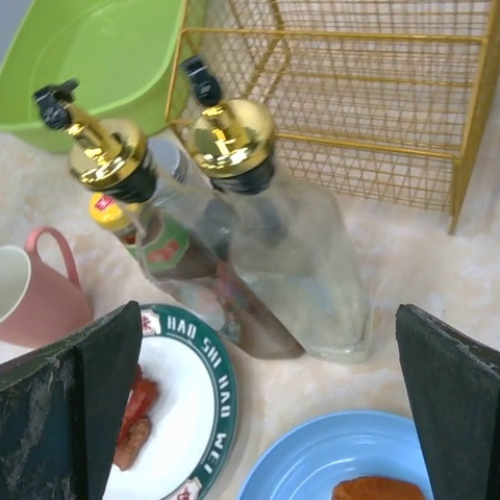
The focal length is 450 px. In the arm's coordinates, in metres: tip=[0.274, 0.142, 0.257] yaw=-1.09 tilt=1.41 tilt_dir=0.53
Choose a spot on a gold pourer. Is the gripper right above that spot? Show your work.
Gold pourer: at (234, 129)
Where the gripper would land: (358, 429)
Error right in the picture ≈ -0.006 m
Error up in the picture ≈ 0.064 m
Picture right, in the arm's axes = (cos(yaw), sin(yaw)) = (cos(-1.09), sin(-1.09)) = (0.462, -0.887)
Picture up, in the arm's axes = (-sin(yaw), cos(yaw)) = (0.887, 0.462)
Move = error right × picture right + error up × picture up = -0.006 × (0.462, -0.887) + 0.064 × (0.887, 0.462) = (0.054, 0.035) m
Target = tip + move = (0.274, 0.142) + (0.054, 0.035) = (0.328, 0.177) m
Distance to move = √(0.054² + 0.035²) = 0.064 m
Lined up (within 0.02 m)? 0.064 ≥ 0.02, so no
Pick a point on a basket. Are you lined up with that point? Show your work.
Basket: at (369, 72)
Where the gripper would land: (358, 429)
Error right in the picture ≈ 0.047 m
Error up in the picture ≈ 0.386 m
Picture right, in the arm's axes = (cos(yaw), sin(yaw)) = (cos(-1.09), sin(-1.09)) = (0.462, -0.887)
Picture up, in the arm's axes = (-sin(yaw), cos(yaw)) = (0.887, 0.462)
Move = error right × picture right + error up × picture up = 0.047 × (0.462, -0.887) + 0.386 × (0.887, 0.462) = (0.364, 0.137) m
Target = tip + move = (0.274, 0.142) + (0.364, 0.137) = (0.638, 0.279) m
Distance to move = √(0.364² + 0.137²) = 0.389 m
Lined up (within 0.02 m)? 0.389 ≥ 0.02, so no
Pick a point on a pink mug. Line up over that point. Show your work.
Pink mug: at (20, 304)
Where the gripper would land: (358, 429)
Error right in the picture ≈ -0.268 m
Error up in the picture ≈ 0.099 m
Picture right, in the arm's axes = (cos(yaw), sin(yaw)) = (cos(-1.09), sin(-1.09)) = (0.462, -0.887)
Picture up, in the arm's axes = (-sin(yaw), cos(yaw)) = (0.887, 0.462)
Move = error right × picture right + error up × picture up = -0.268 × (0.462, -0.887) + 0.099 × (0.887, 0.462) = (-0.036, 0.283) m
Target = tip + move = (0.274, 0.142) + (-0.036, 0.283) = (0.238, 0.425) m
Distance to move = √((-0.036)² + 0.283²) = 0.285 m
Lined up before moving (within 0.02 m)? 0.285 ≥ 0.02, so no
